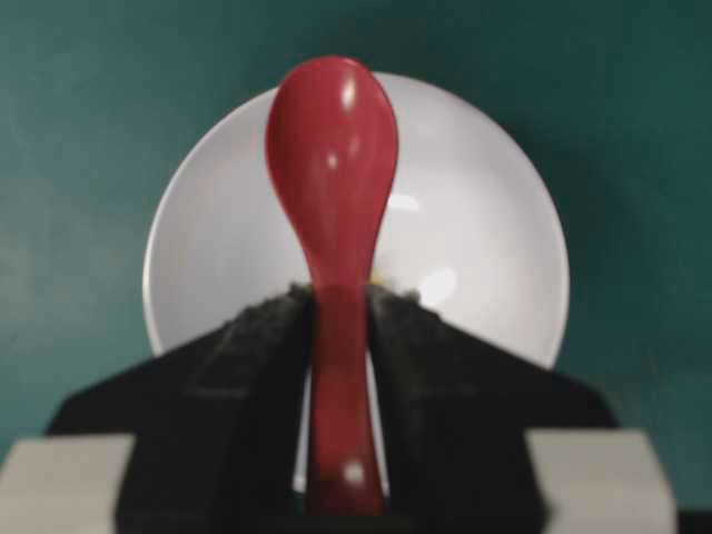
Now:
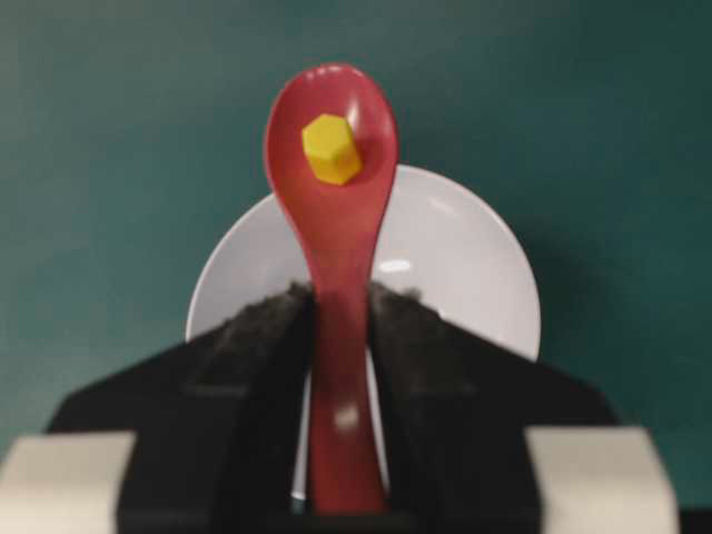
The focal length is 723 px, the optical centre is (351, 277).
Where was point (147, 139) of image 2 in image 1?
out of view
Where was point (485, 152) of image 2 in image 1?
[503, 16]
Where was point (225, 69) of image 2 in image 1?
out of view
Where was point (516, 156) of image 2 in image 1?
[542, 23]
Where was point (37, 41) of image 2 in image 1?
out of view
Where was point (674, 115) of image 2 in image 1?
out of view
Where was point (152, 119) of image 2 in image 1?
out of view
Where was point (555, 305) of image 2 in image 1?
[574, 226]
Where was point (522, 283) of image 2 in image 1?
[547, 244]
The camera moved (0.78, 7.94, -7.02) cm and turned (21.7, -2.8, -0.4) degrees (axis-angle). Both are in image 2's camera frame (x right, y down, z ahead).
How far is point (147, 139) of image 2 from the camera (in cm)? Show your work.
In image 1: out of view, so can't triangulate
Estimated depth ≈ 45.2 cm
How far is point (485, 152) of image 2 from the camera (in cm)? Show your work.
In image 1: (503, 16)
Lens distortion: small
Without the rotation = (503, 16) rotated by (-21.7, 2.8, 0.4) degrees = (531, 300)
Shift in y = 300 − 152 = 148 px
Pixels from centre = 300 − 277 = 23 px
Depth = (focal length × move down − pixels from centre × move ahead) / shift = (723 × 7.94 − 23 × (-7.02)) / 148 = (5740.62 − (-161.46)) / 148 = 5902.08 / 148 = 39.9 cm
